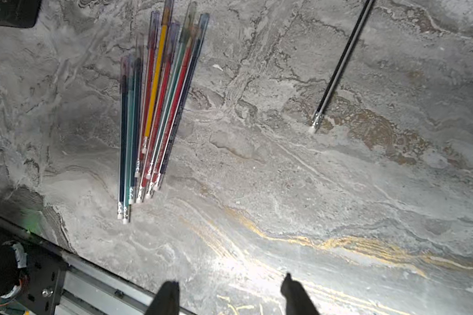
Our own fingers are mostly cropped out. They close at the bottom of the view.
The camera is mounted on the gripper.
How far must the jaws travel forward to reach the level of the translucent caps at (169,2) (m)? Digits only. 0.344
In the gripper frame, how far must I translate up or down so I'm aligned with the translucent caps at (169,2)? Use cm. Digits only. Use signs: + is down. -4.5
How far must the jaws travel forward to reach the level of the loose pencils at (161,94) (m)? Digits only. 0.279
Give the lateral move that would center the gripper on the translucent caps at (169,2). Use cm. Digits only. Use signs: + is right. -8.6
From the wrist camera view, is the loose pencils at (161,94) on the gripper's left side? yes
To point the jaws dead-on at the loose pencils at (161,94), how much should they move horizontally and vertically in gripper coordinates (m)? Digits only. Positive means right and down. -0.091, 0.043
